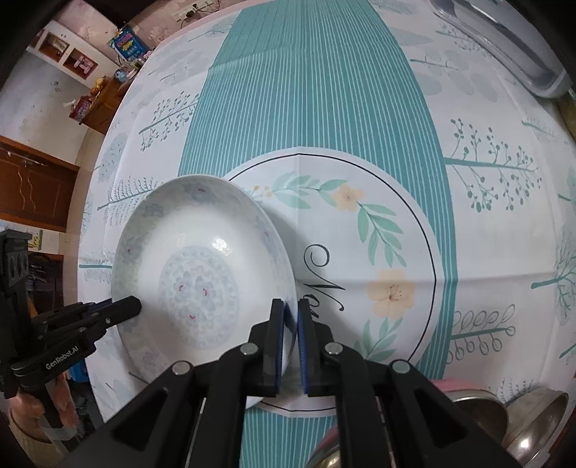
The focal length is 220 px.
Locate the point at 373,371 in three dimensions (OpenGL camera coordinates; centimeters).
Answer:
(3.1, -4.6, -6.8)

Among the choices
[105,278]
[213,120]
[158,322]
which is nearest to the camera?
[158,322]

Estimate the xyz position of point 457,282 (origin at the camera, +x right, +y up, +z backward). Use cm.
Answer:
(11.2, -2.3, -11.5)

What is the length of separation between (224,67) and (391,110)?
20.2 cm

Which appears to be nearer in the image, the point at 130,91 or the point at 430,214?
the point at 430,214

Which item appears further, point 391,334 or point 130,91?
point 130,91

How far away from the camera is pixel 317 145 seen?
15.0 cm

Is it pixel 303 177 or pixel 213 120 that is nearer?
pixel 303 177

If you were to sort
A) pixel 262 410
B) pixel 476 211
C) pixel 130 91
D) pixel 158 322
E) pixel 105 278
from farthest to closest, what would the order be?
pixel 130 91, pixel 105 278, pixel 158 322, pixel 262 410, pixel 476 211

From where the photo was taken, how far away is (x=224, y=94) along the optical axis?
0.183m

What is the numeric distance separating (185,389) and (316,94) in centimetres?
21.2

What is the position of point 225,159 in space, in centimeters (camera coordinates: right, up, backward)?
(-5.3, 7.5, -17.0)

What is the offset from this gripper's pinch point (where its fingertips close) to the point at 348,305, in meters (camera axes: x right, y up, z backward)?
(0.036, 0.000, -0.004)

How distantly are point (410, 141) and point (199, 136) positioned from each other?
0.187 metres

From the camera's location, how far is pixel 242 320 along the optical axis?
5.73 inches

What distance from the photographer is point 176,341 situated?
156 millimetres

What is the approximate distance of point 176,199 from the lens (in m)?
0.154

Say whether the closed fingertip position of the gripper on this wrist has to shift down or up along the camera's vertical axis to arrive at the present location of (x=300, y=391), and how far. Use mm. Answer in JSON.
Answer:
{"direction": "down", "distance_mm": 66}

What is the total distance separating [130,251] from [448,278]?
0.253 meters

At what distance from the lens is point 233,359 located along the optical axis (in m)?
0.069

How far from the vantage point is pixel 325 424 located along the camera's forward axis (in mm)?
125

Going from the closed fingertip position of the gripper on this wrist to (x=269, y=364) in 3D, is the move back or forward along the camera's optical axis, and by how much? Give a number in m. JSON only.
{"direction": "back", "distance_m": 0.058}

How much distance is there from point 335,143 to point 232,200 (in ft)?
0.280

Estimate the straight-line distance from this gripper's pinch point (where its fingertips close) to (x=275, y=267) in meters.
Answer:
0.027

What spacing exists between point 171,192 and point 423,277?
191 mm

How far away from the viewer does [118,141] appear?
0.774ft

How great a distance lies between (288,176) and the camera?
153 millimetres
